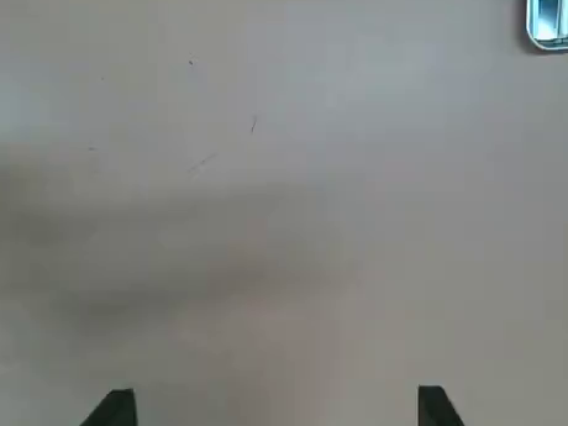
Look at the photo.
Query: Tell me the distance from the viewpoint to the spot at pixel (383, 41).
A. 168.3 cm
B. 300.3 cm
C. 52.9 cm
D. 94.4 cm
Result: C
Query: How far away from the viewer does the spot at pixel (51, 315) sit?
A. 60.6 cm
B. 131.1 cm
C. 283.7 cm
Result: A
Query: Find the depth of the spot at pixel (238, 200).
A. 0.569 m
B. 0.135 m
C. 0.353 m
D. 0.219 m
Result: A
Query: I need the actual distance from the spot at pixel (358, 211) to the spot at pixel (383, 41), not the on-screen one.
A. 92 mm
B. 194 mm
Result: B
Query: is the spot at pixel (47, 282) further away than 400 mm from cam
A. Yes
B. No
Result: A
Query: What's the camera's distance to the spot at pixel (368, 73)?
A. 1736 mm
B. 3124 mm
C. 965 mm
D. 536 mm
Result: D
